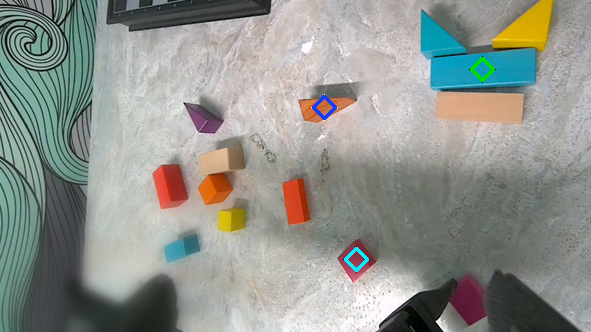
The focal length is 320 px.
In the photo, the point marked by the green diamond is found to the right of the gripper.
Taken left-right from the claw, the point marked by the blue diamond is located 0.6 centimetres left.
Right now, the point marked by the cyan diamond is 26.3 centimetres from the gripper tips.
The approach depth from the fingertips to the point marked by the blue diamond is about 27.1 centimetres.
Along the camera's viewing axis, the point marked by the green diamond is 29.8 centimetres out.
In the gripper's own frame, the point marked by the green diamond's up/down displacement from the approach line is 0.6 centimetres up.
